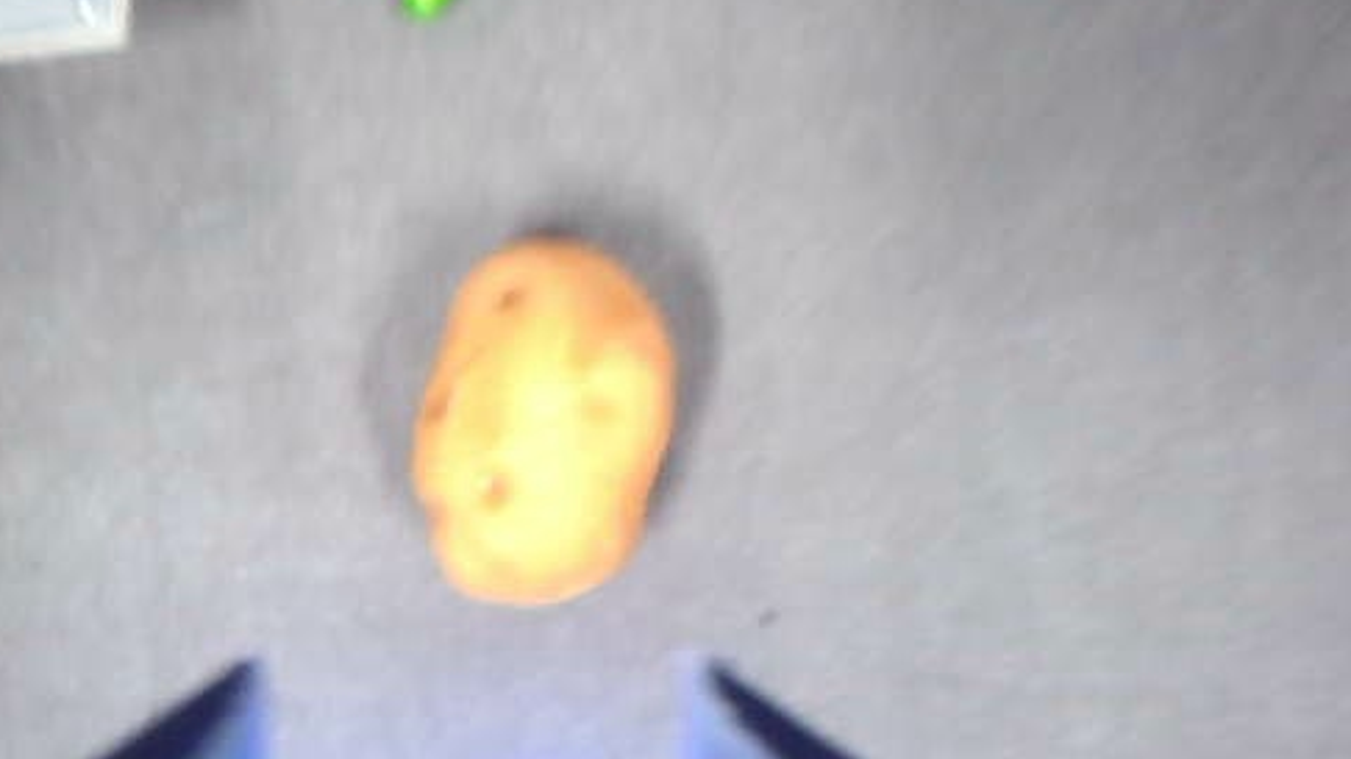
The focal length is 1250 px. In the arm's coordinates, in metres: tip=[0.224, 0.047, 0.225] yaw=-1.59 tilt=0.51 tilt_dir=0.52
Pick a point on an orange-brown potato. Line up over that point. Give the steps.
Orange-brown potato: at (540, 421)
Where the gripper would land: (706, 591)
Offset right in the image ≈ -0.033 m
Offset up in the image ≈ 0.042 m
Image right, in the arm's axes = (cos(yaw), sin(yaw)) = (cos(-1.59), sin(-1.59)) = (-0.019, -1.000)
Image up, in the arm's axes = (-sin(yaw), cos(yaw)) = (1.000, -0.019)
Move = offset right · image right + offset up · image up = -0.033 · (-0.019, -1.000) + 0.042 · (1.000, -0.019) = (0.043, 0.032) m
Target = tip + move = (0.224, 0.047) + (0.043, 0.032) = (0.267, 0.079) m
Length of the move = √(0.043² + 0.032²) = 0.054 m
Lined up to begin with (within 0.02 m)? 0.054 ≥ 0.02, so no
